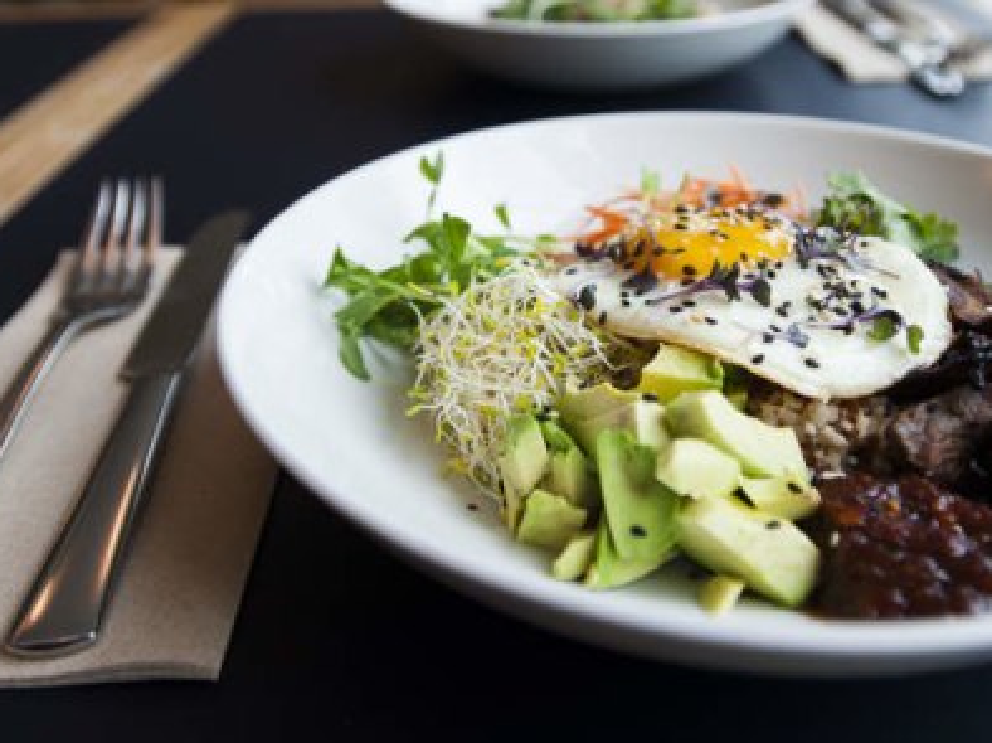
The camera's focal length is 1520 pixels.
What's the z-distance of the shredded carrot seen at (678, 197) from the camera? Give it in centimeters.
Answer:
44.7
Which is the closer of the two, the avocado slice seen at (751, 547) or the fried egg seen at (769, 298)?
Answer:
avocado slice
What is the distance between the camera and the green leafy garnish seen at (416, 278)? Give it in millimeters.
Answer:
414
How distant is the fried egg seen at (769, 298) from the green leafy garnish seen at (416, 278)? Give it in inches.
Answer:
3.9
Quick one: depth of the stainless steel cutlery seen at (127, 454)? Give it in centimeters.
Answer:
36.4
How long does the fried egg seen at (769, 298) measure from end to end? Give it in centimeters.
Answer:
9.9
